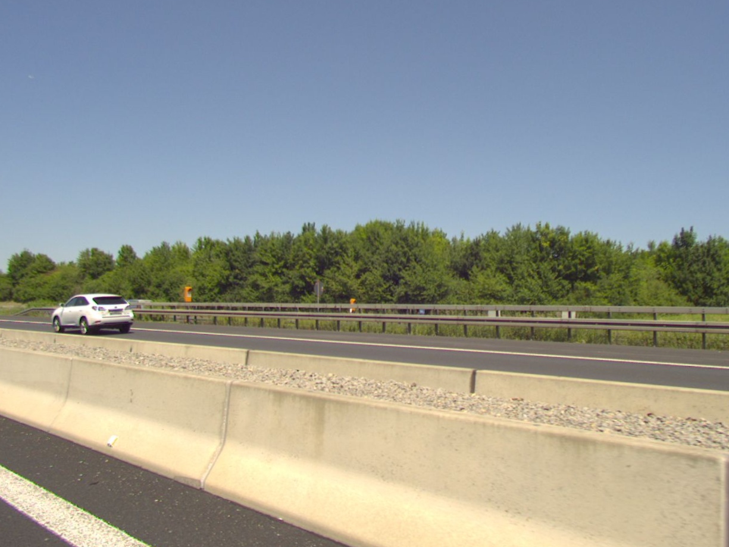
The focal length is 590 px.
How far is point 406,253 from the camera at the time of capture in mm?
72179

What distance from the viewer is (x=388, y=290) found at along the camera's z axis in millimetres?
72151

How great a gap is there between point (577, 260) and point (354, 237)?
2864cm

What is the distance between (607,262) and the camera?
65.8m

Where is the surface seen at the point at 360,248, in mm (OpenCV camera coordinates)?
(-424, -3075, 76251)

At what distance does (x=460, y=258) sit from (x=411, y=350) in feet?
184

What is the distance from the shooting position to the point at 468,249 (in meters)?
71.5

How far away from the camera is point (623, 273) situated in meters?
65.3

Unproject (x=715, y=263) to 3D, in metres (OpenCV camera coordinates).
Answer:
(38.00, -0.99, 63.44)

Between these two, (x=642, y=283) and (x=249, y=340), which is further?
(x=642, y=283)

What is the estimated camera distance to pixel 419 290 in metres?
69.2

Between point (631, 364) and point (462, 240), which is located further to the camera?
point (462, 240)

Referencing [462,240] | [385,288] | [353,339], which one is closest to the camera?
[353,339]

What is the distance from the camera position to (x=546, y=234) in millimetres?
66527

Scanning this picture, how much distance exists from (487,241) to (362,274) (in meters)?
17.1

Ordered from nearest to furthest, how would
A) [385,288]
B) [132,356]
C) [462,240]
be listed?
[132,356]
[385,288]
[462,240]

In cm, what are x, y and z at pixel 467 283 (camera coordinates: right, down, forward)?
(1253, 110, 7154)

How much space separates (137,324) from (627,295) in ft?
175

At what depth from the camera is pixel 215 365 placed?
8.55 meters

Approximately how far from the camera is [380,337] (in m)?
22.0

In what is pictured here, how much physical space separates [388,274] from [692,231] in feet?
116

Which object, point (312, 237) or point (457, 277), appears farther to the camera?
point (312, 237)

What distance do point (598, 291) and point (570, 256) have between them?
4.86 meters
